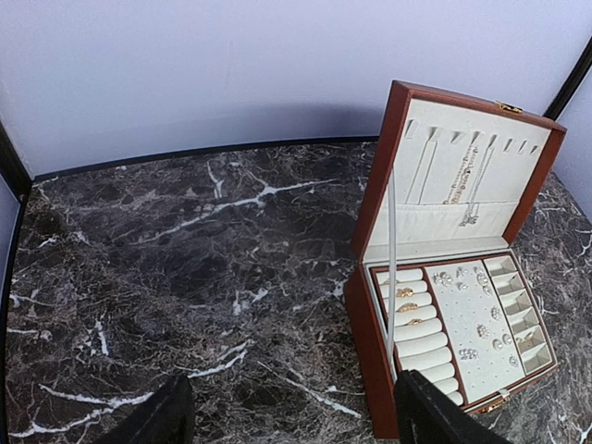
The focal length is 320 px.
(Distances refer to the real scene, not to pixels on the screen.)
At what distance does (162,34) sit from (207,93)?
0.108 meters

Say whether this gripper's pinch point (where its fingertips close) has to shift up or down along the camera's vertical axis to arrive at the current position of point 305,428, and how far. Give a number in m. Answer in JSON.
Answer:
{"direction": "down", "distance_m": 0.139}

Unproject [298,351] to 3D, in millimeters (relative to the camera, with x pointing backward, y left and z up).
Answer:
(-302, -10, -128)

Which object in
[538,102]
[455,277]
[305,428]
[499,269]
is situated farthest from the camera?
[538,102]

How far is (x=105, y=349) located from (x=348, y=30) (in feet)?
1.588

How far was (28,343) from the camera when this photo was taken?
0.247m

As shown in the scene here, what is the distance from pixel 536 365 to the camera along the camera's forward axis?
0.252 m

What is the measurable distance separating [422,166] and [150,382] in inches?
12.78

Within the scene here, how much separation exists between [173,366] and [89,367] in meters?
0.091

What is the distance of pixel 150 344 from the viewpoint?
0.281 meters

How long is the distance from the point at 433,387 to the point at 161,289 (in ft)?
0.987

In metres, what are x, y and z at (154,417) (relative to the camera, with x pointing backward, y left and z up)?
(-0.064, 0.033, -0.048)

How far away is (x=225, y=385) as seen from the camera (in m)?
0.271

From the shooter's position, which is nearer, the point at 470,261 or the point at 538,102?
the point at 470,261

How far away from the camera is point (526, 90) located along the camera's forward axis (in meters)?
0.550

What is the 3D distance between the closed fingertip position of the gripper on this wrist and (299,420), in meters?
0.213

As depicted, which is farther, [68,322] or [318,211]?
[318,211]

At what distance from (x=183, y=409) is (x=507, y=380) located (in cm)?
31.2

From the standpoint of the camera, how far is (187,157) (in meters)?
0.436

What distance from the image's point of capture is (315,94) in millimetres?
452

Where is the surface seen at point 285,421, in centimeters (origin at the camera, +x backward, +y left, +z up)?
(-25.8, 0.3, -18.4)

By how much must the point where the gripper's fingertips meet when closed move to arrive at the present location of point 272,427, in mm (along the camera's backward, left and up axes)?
(-160, 17, -135)

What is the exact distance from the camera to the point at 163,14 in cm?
29.4

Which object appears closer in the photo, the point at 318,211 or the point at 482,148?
the point at 482,148

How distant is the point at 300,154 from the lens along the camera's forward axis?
0.475 metres

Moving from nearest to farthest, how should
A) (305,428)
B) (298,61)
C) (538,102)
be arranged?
(305,428) → (298,61) → (538,102)

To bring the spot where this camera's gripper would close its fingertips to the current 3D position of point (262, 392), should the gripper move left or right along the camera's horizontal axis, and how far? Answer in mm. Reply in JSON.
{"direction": "left", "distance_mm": 27}
